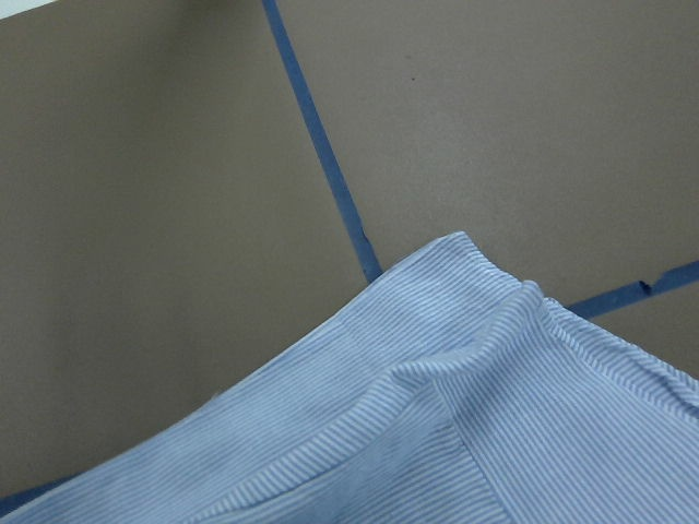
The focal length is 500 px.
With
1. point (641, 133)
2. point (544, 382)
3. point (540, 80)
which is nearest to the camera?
point (544, 382)

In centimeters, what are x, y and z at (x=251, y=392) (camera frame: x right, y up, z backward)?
(-5.0, -6.7, -25.7)

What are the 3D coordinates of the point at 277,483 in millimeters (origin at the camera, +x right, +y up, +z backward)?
(-32, -97, -220)

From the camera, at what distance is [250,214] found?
1.012 feet

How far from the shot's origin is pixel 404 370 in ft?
0.757

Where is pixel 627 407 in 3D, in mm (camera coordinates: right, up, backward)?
(125, -67, -227)

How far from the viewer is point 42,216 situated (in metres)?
0.328

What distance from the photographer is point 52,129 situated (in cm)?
36.3

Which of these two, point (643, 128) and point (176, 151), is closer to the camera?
point (643, 128)

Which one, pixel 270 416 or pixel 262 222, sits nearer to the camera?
pixel 270 416

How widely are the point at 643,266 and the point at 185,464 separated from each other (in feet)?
0.825

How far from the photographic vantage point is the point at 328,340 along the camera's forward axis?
0.265m

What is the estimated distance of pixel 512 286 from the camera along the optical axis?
26.3 centimetres

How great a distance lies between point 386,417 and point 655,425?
119 millimetres

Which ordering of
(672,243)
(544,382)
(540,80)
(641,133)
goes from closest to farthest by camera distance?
(544,382) < (672,243) < (641,133) < (540,80)

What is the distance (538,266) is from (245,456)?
17.8 centimetres

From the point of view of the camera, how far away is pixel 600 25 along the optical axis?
0.343 metres

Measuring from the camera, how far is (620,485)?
0.213 m

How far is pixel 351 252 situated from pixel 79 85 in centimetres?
25.9

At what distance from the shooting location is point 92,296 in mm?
296

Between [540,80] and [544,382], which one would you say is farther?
[540,80]

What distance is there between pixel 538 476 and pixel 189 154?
0.277 metres

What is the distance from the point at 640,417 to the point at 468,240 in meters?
0.117
